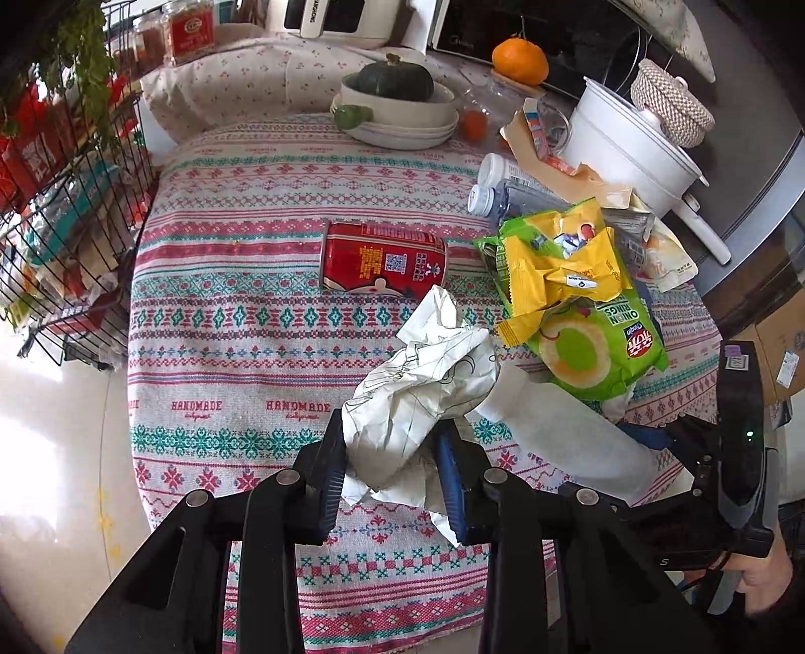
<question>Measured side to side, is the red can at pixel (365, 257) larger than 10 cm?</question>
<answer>Nope</answer>
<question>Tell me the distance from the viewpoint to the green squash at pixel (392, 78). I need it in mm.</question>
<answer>271 mm</answer>
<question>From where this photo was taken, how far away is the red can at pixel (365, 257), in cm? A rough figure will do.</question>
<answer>19 cm</answer>
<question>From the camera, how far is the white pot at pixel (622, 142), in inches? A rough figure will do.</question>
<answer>10 in</answer>
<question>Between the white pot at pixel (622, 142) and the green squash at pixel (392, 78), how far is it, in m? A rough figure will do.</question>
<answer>0.30 m</answer>
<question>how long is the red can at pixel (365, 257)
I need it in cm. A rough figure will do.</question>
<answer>8 cm</answer>
